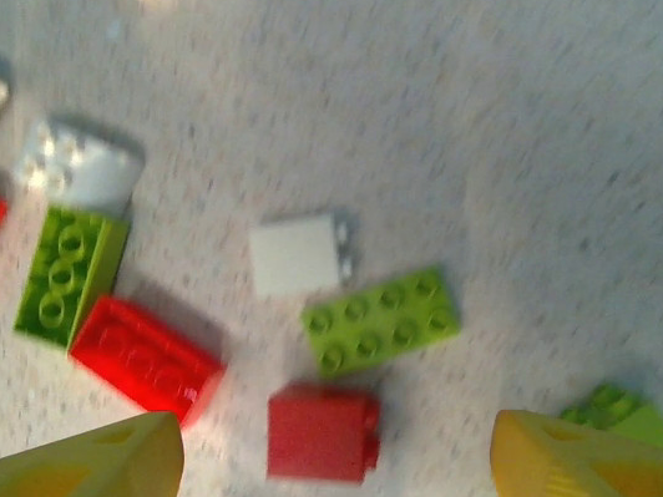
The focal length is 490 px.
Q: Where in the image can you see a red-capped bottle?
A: I'd need a view that shows the red-capped bottle, and this one doesn't.
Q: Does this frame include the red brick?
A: yes
